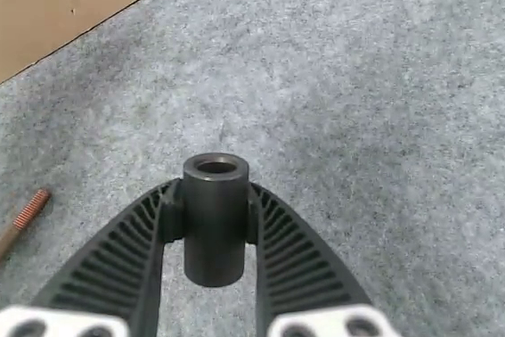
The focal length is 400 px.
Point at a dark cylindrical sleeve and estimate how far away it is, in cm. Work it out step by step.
Location: (214, 219)
Edges: (215, 152), (215, 286)
Size in pixels = 286 - 152 = 134 px
Real size: about 4.3 cm
Distance = focal length * real size / size in pixels = 400 * 4.3 / 134 = 12.8 cm
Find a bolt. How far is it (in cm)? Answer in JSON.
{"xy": [3, 246], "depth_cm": 24.8}
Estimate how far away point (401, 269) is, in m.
0.207
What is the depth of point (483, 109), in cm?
23.6
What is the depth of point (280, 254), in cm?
9.8
